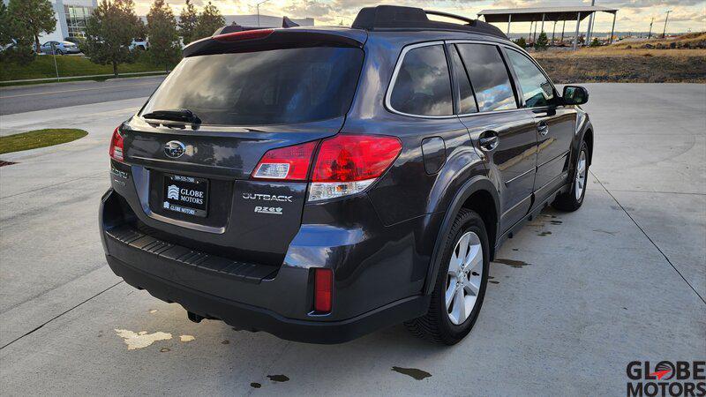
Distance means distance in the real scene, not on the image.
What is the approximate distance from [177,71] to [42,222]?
10.6 feet

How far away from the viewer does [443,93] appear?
9.42 ft

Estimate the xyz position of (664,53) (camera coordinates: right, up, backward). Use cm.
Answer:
(2164, 1010, -3588)

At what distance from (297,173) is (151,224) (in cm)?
97

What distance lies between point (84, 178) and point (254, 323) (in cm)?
586

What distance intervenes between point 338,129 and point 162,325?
6.15ft

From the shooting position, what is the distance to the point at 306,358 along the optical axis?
283 cm

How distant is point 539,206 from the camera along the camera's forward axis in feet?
14.2

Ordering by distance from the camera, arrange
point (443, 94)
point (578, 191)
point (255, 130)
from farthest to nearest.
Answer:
1. point (578, 191)
2. point (443, 94)
3. point (255, 130)

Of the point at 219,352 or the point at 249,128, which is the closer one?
the point at 249,128

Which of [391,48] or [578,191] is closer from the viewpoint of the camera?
[391,48]

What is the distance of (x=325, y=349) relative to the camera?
292 centimetres

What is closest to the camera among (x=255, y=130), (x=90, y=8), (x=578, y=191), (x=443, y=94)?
(x=255, y=130)

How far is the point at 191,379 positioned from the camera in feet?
8.67

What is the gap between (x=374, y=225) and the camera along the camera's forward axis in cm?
221

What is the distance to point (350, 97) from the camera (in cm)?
229

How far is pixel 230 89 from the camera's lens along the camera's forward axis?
2.57 metres

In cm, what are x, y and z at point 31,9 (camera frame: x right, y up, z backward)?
(-2403, 1414, -3853)

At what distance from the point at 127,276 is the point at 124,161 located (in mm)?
612

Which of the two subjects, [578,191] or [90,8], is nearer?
[578,191]

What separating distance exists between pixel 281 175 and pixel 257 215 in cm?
21

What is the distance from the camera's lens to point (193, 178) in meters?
2.40

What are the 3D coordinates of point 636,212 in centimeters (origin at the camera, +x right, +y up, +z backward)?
(289, -14, -525)
